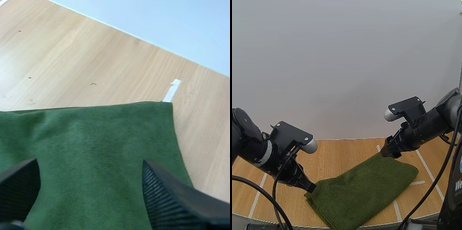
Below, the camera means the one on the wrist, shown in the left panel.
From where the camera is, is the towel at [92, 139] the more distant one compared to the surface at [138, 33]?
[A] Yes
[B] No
[B] No
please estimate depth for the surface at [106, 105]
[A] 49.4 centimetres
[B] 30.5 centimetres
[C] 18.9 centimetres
[B] 30.5 centimetres
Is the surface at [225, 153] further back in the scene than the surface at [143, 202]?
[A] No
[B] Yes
[B] Yes
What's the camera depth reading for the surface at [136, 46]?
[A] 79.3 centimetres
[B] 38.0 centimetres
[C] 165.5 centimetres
[B] 38.0 centimetres
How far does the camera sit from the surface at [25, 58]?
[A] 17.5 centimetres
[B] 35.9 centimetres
[B] 35.9 centimetres
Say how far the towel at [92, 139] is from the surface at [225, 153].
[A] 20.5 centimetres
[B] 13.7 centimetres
[A] 20.5 centimetres
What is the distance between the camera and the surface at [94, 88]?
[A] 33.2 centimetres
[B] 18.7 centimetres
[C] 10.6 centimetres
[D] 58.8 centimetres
[A] 33.2 centimetres
